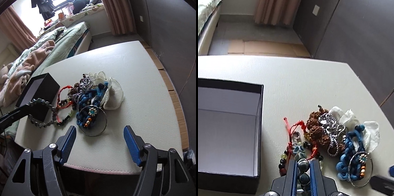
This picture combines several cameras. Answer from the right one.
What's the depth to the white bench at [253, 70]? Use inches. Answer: approx. 12.0 inches
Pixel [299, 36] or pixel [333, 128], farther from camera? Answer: pixel [299, 36]
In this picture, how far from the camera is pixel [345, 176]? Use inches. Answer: approx. 7.3 inches
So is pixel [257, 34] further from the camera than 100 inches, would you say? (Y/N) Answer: N
